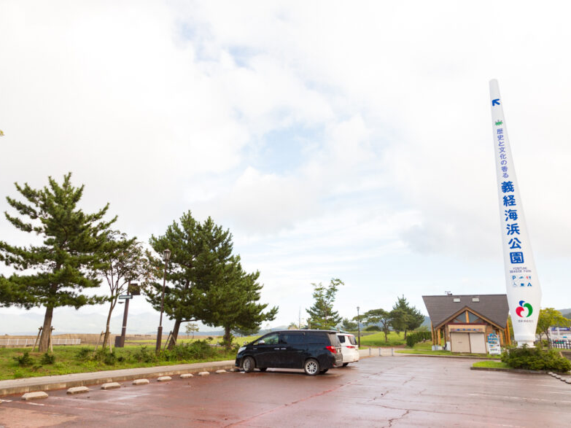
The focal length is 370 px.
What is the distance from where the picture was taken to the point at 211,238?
82.4 feet

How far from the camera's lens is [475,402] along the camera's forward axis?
9167 millimetres

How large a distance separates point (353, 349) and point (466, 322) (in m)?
27.2

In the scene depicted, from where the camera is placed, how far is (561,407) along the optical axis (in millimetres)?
8669

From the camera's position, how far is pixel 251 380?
1292 centimetres

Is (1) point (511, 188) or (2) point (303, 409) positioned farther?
(1) point (511, 188)

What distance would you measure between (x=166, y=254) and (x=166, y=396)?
9901 millimetres

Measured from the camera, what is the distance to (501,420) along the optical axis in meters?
7.02

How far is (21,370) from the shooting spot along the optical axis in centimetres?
1287

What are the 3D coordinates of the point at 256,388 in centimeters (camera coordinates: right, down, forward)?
(-85, 513, 1094)

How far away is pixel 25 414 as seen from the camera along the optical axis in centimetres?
732

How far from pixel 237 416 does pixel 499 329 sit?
41.5m

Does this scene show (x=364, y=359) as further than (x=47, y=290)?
Yes

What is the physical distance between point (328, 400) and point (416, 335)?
167 ft

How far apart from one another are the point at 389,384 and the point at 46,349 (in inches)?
603

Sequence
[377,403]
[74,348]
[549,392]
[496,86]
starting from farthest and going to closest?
[496,86], [74,348], [549,392], [377,403]

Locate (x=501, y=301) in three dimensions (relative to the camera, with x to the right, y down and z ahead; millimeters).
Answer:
(26250, 10665, 44803)

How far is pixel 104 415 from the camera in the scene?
23.8ft

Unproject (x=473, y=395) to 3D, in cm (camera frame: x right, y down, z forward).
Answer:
(527, 509, 1034)

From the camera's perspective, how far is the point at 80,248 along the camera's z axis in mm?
18097

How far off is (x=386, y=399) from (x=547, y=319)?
133 ft

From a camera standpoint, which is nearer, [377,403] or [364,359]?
[377,403]

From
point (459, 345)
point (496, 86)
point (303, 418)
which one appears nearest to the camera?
point (303, 418)
